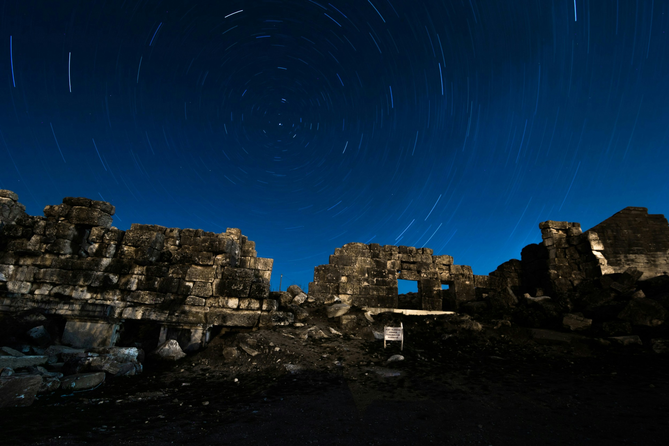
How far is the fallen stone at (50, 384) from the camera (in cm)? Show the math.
Endpoints: (40, 385), (60, 385)
True span ~ 33.4 cm
Apparent span = 60 - 40 = 20 px
Focal length ~ 280 px
Distance from the camera = focal length * true span / apparent span = 280 * 33.4 / 20 = 467.6 cm
